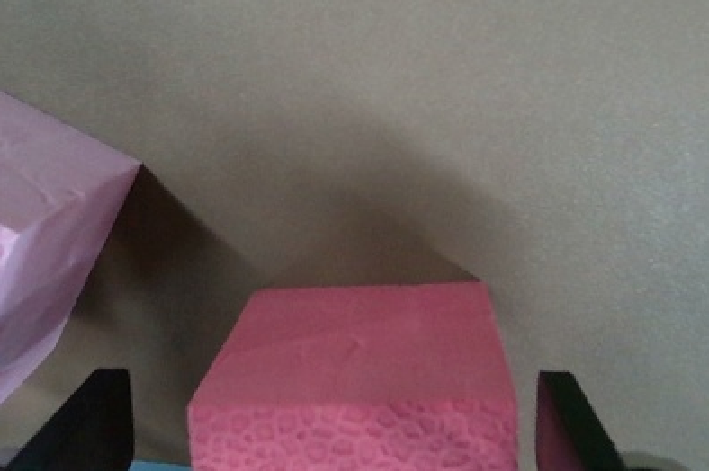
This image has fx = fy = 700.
depth to the pink block at (355, 408):
0.123m
gripper line-up move for the pink block at (355, 408):
0.006m right and 0.020m up
